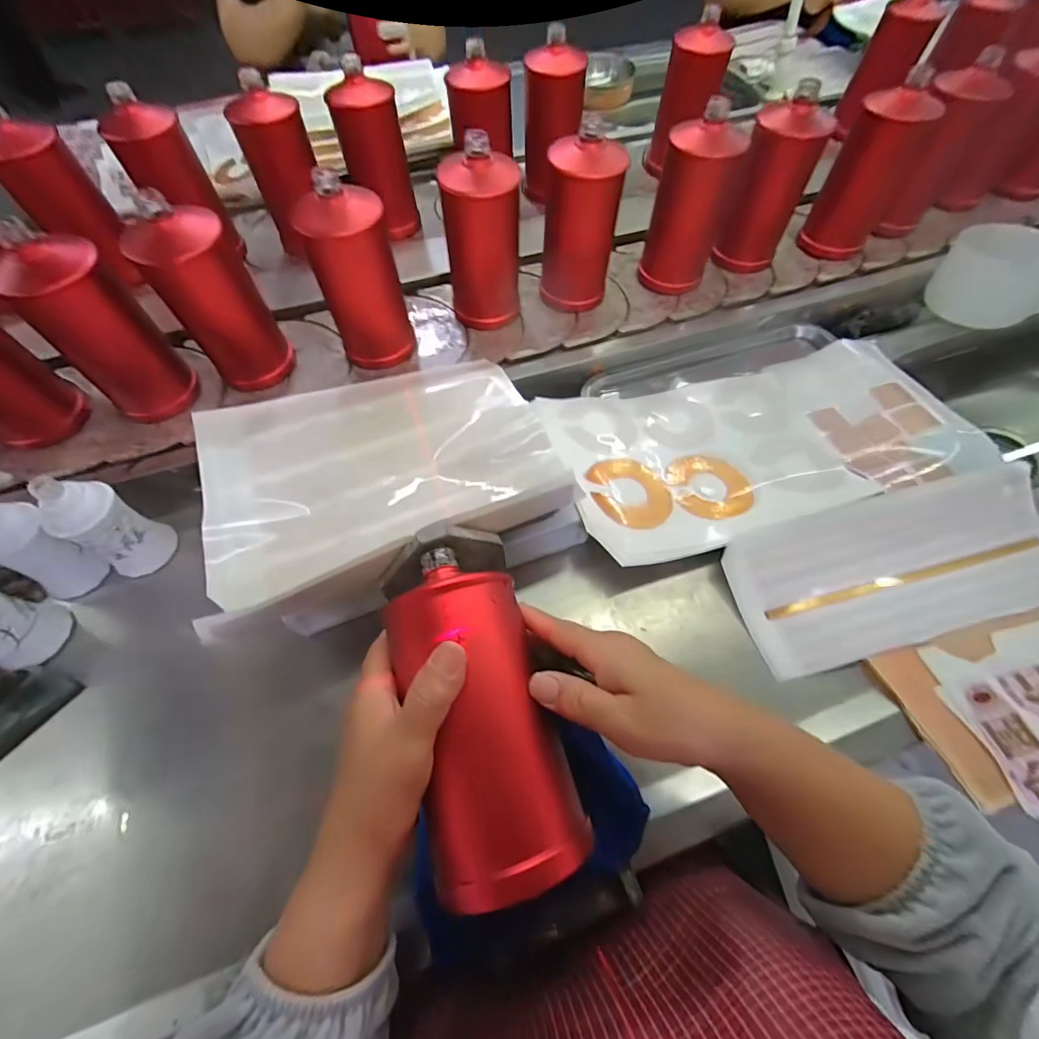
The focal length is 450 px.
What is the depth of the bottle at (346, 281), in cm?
49.5
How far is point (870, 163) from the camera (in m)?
0.553
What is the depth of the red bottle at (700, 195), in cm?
56.2
